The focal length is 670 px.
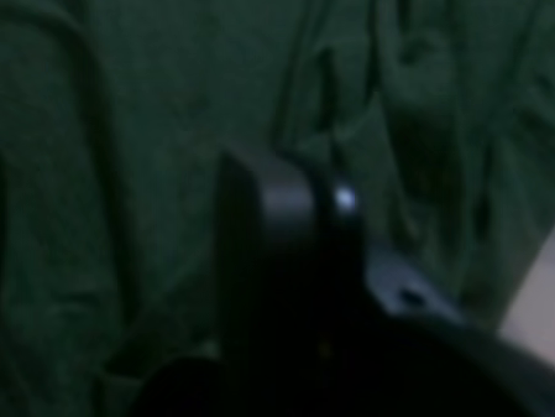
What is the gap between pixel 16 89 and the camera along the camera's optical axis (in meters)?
0.231

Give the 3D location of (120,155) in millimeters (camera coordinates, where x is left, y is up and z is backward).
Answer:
(56, 19, -233)

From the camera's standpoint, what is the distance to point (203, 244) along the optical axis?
0.232 meters

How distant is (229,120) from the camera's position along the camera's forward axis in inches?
9.89

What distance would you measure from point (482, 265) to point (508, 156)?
0.045 meters

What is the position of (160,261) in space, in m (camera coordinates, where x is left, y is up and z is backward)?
(0.040, -0.018, -0.226)

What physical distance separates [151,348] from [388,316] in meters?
0.148

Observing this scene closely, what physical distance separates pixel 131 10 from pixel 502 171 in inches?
5.96

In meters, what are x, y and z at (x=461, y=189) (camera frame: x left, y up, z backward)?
(-0.062, 0.006, -0.256)

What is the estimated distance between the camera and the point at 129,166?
0.763ft

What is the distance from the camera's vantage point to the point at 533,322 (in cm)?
26.2

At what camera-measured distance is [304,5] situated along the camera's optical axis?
276mm

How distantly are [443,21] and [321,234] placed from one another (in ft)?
0.703

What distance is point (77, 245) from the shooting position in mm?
220

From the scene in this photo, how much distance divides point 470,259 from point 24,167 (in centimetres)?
16.1

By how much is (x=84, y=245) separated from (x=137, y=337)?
0.118 feet

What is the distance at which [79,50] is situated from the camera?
24.2 cm

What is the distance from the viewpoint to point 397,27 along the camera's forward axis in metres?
0.274
